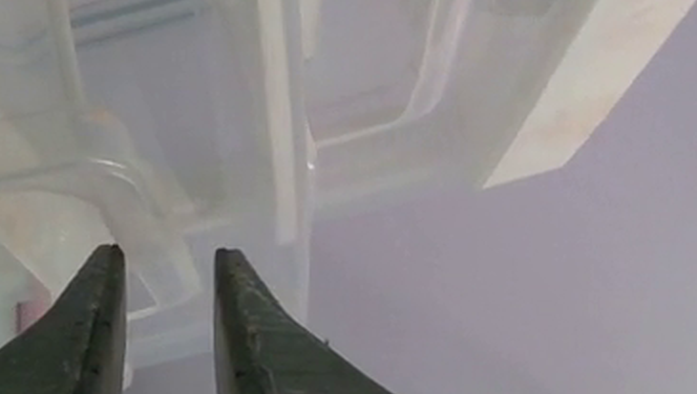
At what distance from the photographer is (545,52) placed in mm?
194

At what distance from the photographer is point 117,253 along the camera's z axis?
0.448 ft

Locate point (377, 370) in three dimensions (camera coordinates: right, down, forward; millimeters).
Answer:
(20, 143, 703)

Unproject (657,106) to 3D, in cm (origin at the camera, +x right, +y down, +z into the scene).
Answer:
(26.1, -8.0, 77.2)

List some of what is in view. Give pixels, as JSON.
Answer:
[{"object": "clear drawer handle", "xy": [147, 207]}]

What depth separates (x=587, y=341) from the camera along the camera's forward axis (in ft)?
2.392

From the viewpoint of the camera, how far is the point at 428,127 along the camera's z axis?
24.1cm

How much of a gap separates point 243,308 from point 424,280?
0.619 meters

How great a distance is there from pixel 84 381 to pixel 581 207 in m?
0.700

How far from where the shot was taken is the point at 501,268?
2.398ft

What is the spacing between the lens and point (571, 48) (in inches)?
7.30

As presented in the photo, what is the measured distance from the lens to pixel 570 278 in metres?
0.736

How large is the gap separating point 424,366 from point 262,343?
0.627m

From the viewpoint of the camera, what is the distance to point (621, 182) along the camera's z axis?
2.481 feet
